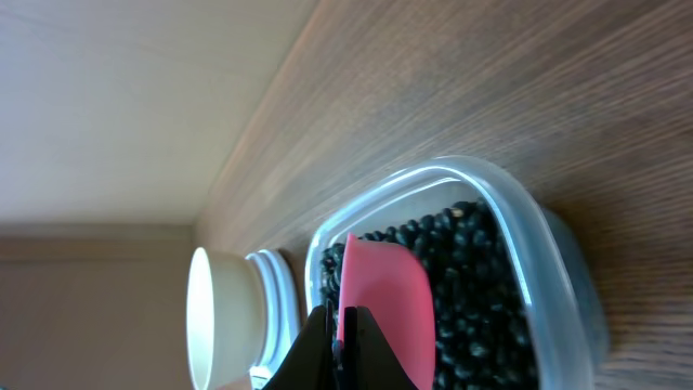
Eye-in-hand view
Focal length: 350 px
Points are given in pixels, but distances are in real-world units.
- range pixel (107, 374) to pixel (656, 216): 1.196 metres
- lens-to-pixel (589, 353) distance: 0.103 metres
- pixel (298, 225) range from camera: 0.431 metres
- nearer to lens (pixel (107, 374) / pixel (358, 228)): pixel (358, 228)
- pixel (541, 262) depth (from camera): 0.109 metres
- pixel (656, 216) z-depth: 0.139 metres
